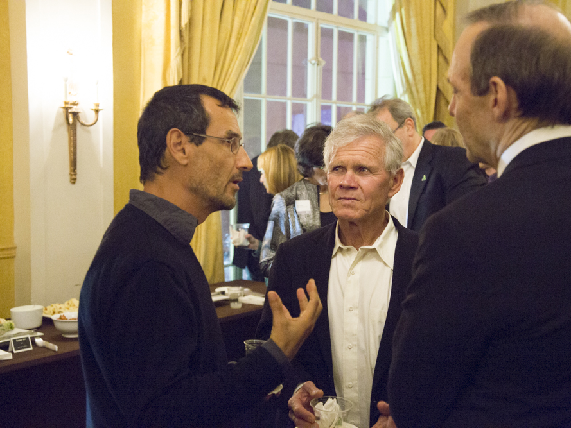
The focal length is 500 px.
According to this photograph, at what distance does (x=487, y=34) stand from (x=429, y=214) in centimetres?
190

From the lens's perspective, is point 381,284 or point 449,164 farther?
point 449,164

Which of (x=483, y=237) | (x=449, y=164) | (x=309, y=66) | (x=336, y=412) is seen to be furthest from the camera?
(x=309, y=66)

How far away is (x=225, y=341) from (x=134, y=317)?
2.02m

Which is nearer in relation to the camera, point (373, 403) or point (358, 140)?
point (373, 403)

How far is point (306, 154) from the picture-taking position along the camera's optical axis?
3.13m

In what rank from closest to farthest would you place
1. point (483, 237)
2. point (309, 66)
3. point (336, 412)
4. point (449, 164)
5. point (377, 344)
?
point (483, 237) → point (336, 412) → point (377, 344) → point (449, 164) → point (309, 66)

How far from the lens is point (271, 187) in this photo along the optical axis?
11.3ft

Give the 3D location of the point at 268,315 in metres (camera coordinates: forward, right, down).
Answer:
(1.62, -0.06, 0.33)

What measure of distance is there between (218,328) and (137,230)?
1.02ft

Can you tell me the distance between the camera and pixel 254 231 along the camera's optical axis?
12.6 ft

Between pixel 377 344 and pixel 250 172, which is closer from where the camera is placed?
pixel 377 344

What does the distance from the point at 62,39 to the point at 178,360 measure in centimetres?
284

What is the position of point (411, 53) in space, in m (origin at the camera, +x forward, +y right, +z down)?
(5.68, 1.43, -1.82)

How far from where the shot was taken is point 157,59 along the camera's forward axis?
367cm

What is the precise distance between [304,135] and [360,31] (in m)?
3.01

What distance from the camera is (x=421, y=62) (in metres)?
5.68

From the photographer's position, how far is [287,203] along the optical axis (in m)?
3.11

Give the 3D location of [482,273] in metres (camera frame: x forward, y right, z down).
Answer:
(0.84, 0.33, 0.10)

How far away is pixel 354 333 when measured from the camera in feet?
5.13

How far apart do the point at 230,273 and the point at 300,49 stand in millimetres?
2377

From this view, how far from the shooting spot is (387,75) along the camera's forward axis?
5995 mm

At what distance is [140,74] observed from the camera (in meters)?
3.71
